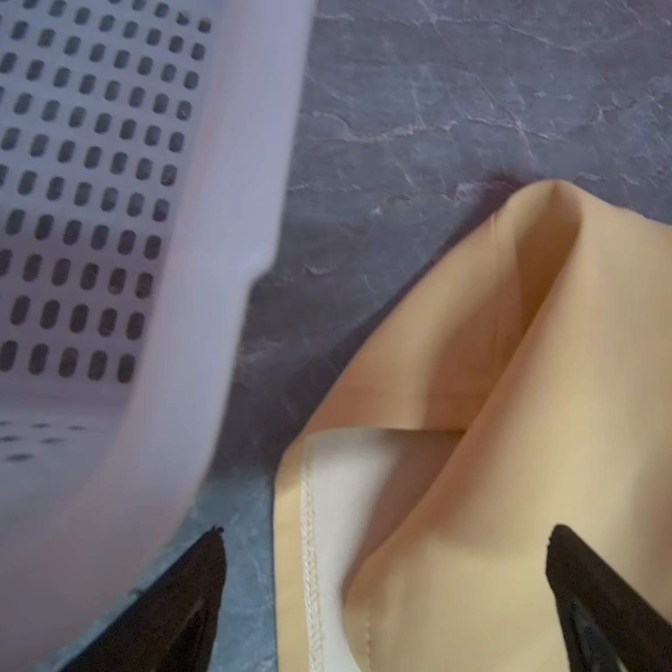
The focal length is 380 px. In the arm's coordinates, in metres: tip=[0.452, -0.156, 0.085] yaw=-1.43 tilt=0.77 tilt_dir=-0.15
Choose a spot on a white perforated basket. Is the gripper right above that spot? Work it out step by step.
White perforated basket: pixel (71, 136)
Where the gripper would land: (342, 503)
Error right in the picture ≈ -0.117 m
Error up in the picture ≈ 0.137 m
Picture right, in the arm's axes = (cos(yaw), sin(yaw)) = (cos(-1.43), sin(-1.43)) = (0.140, -0.990)
Picture up, in the arm's axes = (-sin(yaw), cos(yaw)) = (0.990, 0.140)
Move = error right × picture right + error up × picture up = -0.117 × (0.140, -0.990) + 0.137 × (0.990, 0.140) = (0.119, 0.135) m
New position = tip + move = (0.452, -0.156) + (0.119, 0.135) = (0.571, -0.021) m
Distance to move = √(0.119² + 0.135²) = 0.180 m
Lined up (within 0.02 m)? 0.180 ≥ 0.02, so no
